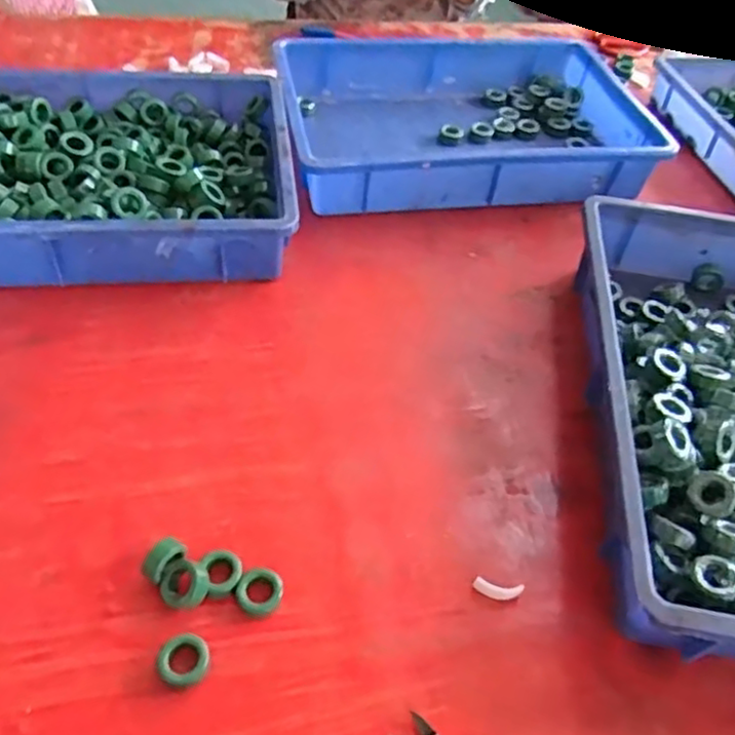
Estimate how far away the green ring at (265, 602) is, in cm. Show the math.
Edge pixels: (234, 592), (283, 592)
True span ≈ 3.4 cm
Span in pixels = 283 - 234 = 49 px
Focal length ≈ 670 px
Depth = focal length * true span / span in pixels = 670 * 3.4 / 49 = 46.5 cm
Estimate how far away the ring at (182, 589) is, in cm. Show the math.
Edge pixels: (182, 558), (182, 608)
True span ≈ 3.4 cm
Span in pixels = 608 - 558 = 50 px
Depth = focal length * true span / span in pixels = 670 * 3.4 / 50 = 45.6 cm
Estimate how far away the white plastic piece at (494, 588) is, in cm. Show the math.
Edge pixels: (472, 584), (522, 593)
True span ≈ 3.6 cm
Span in pixels = sqrt((522 - 472)^2 + (593 - 584)^2) = 51 px
Depth = focal length * true span / span in pixels = 670 * 3.6 / 51 = 47.3 cm
